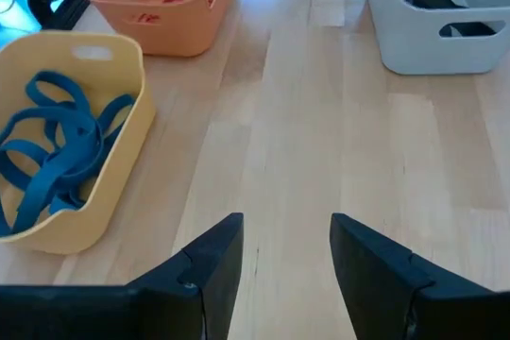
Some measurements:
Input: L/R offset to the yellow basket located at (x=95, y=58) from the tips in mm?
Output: left 182
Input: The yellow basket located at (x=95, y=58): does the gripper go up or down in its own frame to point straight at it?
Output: up
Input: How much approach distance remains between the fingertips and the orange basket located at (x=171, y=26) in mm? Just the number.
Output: 278
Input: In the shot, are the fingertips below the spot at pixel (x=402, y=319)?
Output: No.
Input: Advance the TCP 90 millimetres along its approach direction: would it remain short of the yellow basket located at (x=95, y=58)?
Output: Yes.
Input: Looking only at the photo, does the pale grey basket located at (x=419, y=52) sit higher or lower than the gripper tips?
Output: Higher.
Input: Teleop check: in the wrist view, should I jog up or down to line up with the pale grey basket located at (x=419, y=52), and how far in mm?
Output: up 66
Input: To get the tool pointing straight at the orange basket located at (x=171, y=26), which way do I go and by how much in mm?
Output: left 112, up 93
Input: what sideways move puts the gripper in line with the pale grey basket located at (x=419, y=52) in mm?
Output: right 154
